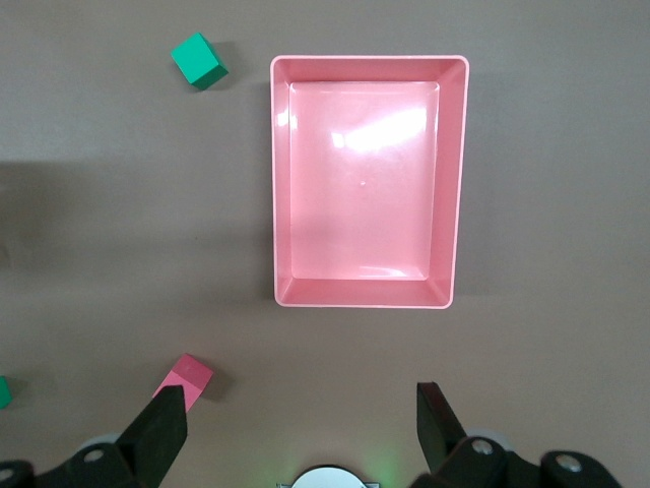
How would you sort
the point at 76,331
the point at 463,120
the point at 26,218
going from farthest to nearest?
the point at 76,331 → the point at 26,218 → the point at 463,120

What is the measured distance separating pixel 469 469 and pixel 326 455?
69.1cm

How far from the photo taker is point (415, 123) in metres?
0.575

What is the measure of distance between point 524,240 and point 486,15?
0.330m

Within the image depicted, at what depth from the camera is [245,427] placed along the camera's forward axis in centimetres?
69.7

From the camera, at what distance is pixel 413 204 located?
0.601 metres

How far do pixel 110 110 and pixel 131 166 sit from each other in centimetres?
8.6

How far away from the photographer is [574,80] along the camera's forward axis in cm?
55.5

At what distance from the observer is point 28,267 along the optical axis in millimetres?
645

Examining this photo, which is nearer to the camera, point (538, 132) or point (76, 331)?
point (538, 132)

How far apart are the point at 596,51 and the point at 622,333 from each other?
17.26 inches

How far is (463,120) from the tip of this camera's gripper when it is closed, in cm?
41.8

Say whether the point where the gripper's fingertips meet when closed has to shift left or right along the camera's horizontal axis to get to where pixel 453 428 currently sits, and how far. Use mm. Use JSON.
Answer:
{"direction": "right", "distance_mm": 48}

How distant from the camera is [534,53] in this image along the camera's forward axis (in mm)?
550

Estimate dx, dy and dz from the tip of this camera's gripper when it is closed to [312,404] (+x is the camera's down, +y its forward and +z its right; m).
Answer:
(0.216, 0.519, -0.015)

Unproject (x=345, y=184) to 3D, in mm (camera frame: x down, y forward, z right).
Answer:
(-93, 599, 28)

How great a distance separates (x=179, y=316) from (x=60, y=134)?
1.102 feet

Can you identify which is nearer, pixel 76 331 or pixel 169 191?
pixel 169 191

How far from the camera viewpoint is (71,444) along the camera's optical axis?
0.718 meters

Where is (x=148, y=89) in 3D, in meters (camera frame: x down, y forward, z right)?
(-0.231, 0.578, -0.265)

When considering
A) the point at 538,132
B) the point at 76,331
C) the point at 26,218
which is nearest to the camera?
the point at 538,132

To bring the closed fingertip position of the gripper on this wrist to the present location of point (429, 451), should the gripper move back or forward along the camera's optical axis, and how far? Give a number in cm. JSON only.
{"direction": "back", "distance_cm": 3.2}

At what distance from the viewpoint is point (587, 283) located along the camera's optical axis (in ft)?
2.031

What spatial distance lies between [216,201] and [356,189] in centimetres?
21.8

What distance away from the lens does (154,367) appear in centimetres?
67.7

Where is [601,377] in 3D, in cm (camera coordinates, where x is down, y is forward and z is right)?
(22.2, 65.3, 46.1)

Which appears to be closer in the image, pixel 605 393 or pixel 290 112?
pixel 290 112
